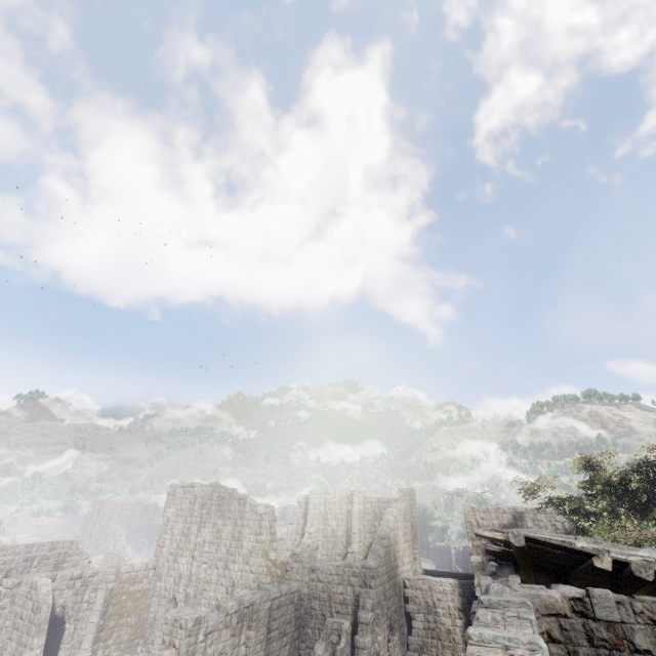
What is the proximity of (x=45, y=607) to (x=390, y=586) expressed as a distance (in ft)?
68.4

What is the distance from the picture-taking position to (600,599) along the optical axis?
6320 mm

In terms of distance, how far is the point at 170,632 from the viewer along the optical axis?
14062mm

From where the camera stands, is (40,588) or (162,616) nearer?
(40,588)

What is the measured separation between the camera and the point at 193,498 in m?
29.5

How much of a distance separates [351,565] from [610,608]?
18256 mm

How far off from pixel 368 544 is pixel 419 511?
41.9m

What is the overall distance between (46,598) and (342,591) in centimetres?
1768

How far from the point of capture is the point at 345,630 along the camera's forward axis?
1570 cm

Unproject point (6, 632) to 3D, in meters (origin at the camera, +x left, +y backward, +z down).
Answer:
(18.68, -19.06, 17.72)

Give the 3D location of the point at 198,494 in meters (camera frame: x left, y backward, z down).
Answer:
(11.62, -29.39, 14.92)

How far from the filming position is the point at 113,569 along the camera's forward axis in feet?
80.9

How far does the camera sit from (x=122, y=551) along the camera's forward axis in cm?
7775

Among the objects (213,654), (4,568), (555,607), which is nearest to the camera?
(555,607)

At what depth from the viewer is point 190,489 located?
30.1m

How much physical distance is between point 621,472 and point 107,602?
1336 inches

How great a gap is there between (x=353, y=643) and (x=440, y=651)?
680cm

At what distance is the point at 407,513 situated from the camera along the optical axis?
2816 centimetres

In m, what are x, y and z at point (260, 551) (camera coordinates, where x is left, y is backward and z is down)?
(4.99, -24.39, 16.65)

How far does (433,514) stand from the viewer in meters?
64.6

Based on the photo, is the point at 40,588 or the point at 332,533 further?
the point at 332,533

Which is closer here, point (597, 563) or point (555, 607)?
point (555, 607)

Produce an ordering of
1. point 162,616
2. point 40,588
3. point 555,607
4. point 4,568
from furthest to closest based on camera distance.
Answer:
point 162,616, point 4,568, point 40,588, point 555,607
